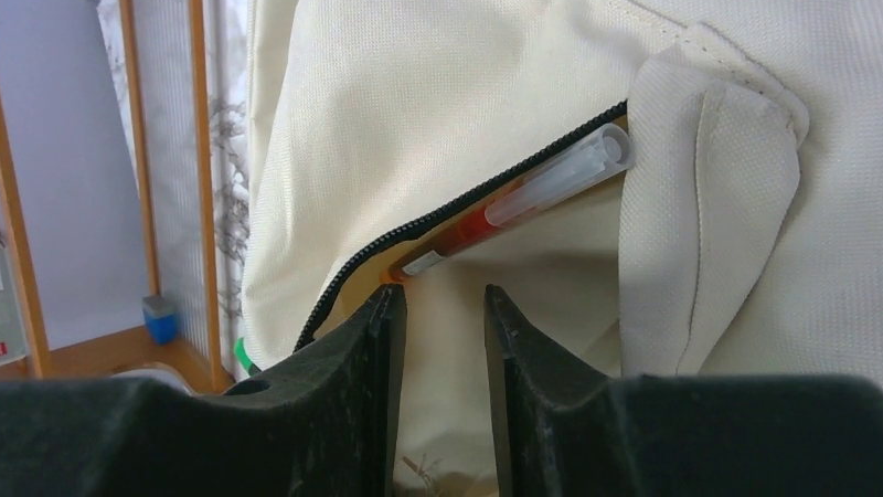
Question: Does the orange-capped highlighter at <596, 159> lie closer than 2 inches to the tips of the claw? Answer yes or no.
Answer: no

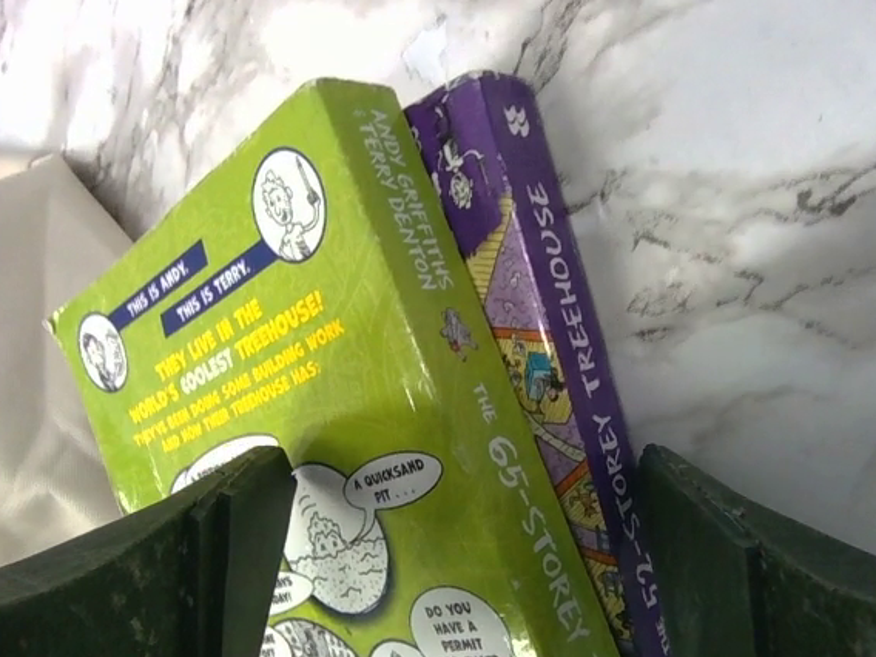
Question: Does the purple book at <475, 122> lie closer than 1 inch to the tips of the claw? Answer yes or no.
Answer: no

